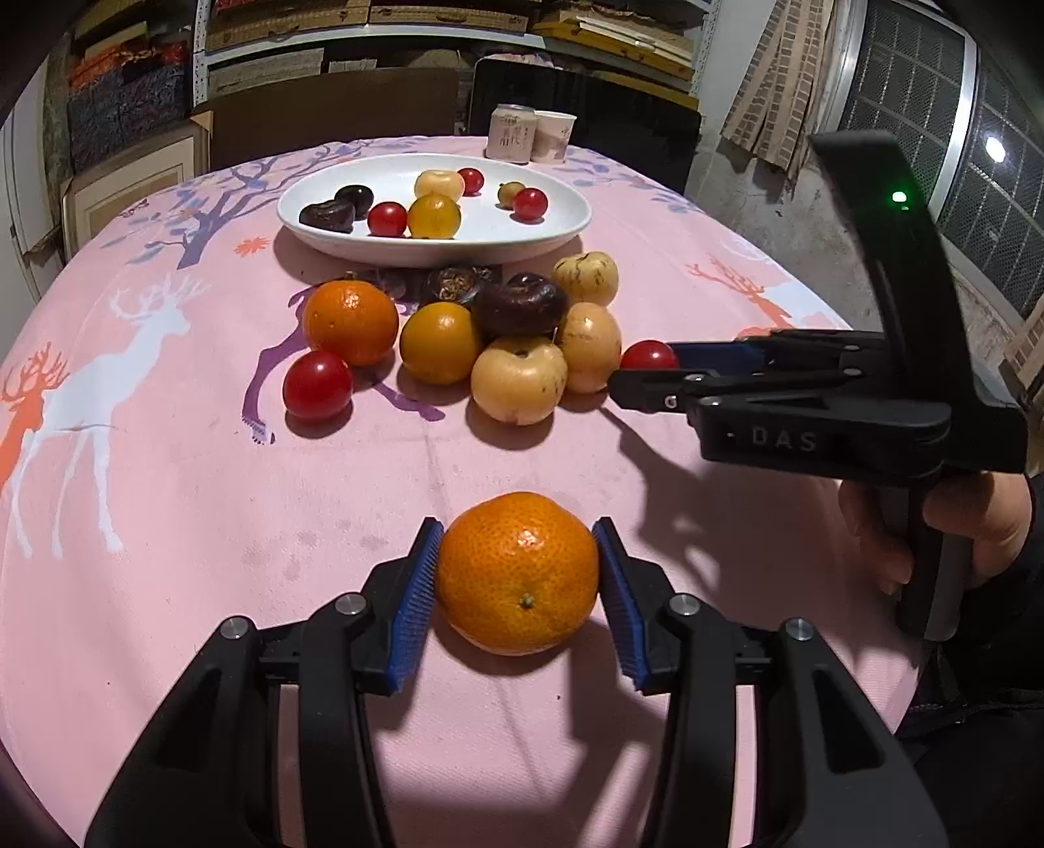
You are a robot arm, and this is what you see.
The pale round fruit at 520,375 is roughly 1.5 inches across.
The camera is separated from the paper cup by 18.0 inches.
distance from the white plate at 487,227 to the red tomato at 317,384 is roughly 8.4 inches
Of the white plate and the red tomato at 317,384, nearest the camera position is the red tomato.
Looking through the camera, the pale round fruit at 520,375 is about 6.1 inches away.
